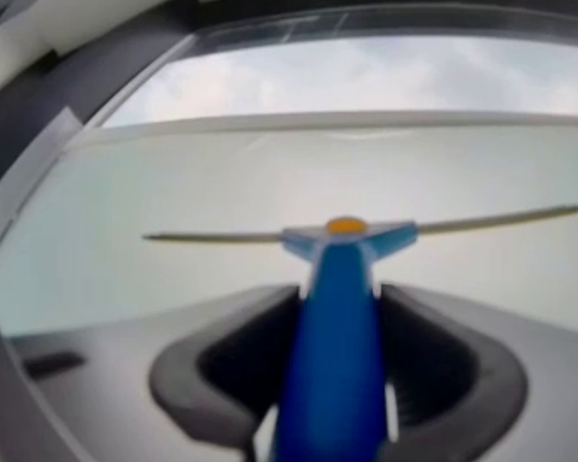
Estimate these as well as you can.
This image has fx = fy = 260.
For this image, determine the depth of the blue handle at 333,383. -> 8.0 cm
For this image, determine the depth of the thin pale blade at 468,224. -> 17.0 cm
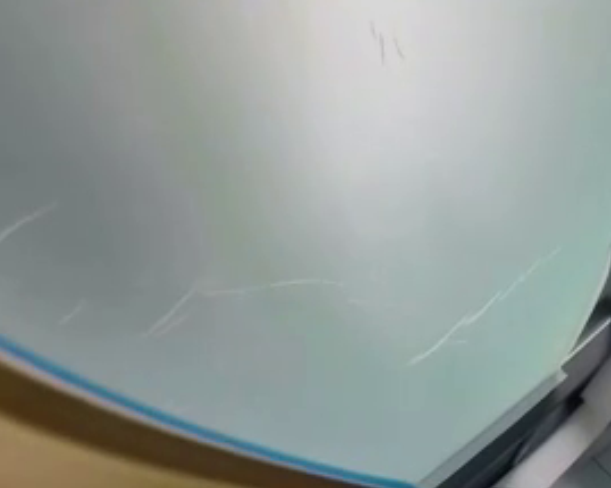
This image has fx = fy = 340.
For this image, determine the depth of pixel 325,296. -> 38.4 cm
For this image, determine the depth of pixel 387,130. -> 31.4 cm
